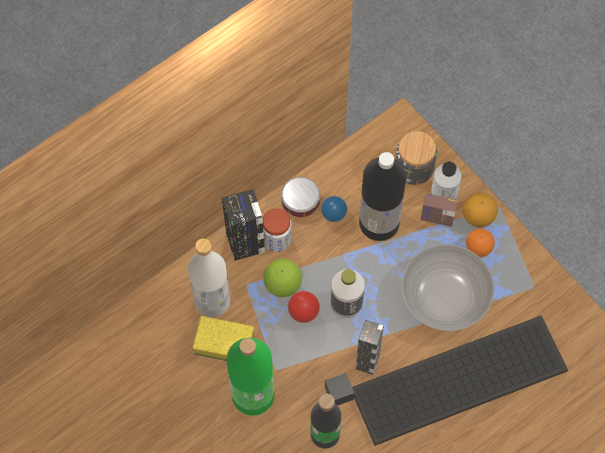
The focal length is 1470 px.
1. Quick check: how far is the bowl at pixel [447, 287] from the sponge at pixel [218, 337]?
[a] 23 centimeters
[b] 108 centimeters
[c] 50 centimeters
c
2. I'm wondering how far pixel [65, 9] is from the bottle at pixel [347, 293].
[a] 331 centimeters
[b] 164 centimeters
b
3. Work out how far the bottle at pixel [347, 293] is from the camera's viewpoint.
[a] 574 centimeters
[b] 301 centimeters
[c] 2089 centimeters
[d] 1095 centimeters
b
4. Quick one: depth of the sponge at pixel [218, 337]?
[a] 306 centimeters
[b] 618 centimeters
a
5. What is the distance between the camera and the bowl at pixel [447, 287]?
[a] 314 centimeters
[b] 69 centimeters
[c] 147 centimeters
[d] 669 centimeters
a
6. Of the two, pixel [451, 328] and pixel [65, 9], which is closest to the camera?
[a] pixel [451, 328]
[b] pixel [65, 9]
a
